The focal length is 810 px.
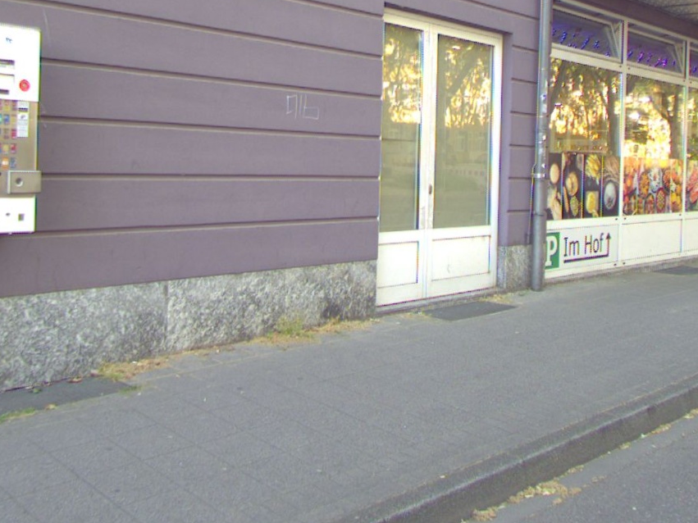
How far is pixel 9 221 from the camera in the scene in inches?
158

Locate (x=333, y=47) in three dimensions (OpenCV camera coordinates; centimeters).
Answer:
(-12, -156, 602)

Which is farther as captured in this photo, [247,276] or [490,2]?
[490,2]

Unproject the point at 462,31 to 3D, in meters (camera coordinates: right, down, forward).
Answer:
(1.04, -2.03, 7.39)

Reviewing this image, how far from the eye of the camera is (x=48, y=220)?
4.46 metres

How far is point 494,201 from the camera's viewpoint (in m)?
8.05

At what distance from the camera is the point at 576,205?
9171mm

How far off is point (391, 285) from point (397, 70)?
174cm

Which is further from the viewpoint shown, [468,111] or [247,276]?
[468,111]

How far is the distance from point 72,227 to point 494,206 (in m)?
4.61

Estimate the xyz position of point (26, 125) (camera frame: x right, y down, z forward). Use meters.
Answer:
(-1.64, -0.66, 4.00)

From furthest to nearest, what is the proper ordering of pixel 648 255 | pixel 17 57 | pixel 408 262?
pixel 648 255
pixel 408 262
pixel 17 57

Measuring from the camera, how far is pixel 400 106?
692cm

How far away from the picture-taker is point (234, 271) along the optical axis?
5.51 m

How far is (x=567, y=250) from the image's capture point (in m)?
9.14

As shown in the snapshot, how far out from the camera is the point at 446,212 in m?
7.53

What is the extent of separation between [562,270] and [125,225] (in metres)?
5.58

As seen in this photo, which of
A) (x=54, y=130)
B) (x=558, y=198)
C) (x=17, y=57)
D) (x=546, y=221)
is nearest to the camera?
(x=17, y=57)

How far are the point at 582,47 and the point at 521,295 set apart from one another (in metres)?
4.70

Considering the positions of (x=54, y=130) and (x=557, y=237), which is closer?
(x=54, y=130)

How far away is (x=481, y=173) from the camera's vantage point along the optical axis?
7.92m

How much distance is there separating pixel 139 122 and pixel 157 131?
15cm

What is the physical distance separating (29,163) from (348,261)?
2.86 meters
